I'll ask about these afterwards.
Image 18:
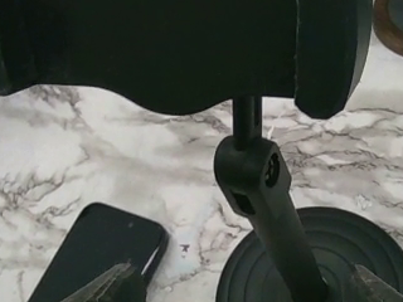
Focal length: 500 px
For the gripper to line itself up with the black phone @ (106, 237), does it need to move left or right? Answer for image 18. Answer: Left.
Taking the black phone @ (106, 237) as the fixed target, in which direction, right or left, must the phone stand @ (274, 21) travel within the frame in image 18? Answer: Left.
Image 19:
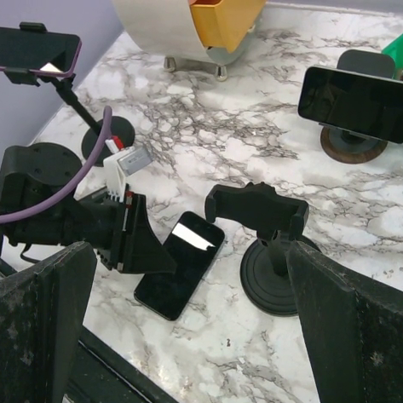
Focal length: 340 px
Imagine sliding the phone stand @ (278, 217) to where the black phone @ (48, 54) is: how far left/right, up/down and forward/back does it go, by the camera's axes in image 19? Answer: Left: 26.3 centimetres, up: 21.2 centimetres and forward: 18.9 centimetres.
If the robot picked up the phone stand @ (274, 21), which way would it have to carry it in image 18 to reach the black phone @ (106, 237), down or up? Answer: Down.
